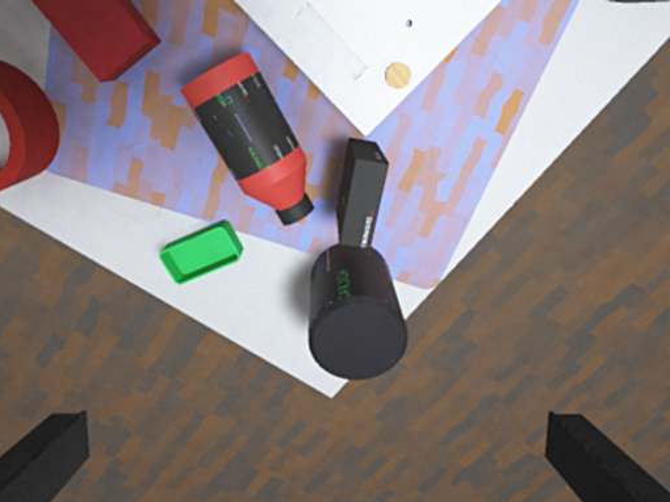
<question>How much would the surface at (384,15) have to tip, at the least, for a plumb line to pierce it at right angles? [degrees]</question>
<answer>0</answer>
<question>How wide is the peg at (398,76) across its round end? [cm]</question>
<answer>1.9</answer>
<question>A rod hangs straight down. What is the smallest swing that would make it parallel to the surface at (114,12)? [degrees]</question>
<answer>89</answer>
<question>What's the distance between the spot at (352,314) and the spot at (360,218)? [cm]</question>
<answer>6.8</answer>
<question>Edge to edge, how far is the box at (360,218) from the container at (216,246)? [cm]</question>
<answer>9.2</answer>
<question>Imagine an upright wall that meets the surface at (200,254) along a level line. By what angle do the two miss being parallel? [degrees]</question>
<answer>90</answer>
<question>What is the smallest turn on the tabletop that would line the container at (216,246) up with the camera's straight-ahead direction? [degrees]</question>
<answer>70</answer>
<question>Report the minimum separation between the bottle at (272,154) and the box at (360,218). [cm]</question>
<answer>2.0</answer>
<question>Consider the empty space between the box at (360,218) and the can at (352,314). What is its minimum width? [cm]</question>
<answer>2.6</answer>
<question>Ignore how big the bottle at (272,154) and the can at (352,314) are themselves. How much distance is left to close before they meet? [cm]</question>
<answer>4.6</answer>
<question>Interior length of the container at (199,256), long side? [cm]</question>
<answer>6.2</answer>
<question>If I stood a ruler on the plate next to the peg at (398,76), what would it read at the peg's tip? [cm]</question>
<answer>0.8</answer>
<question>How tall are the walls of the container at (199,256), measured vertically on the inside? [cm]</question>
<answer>1.8</answer>
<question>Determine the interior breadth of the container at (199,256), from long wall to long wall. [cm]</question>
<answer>3.1</answer>
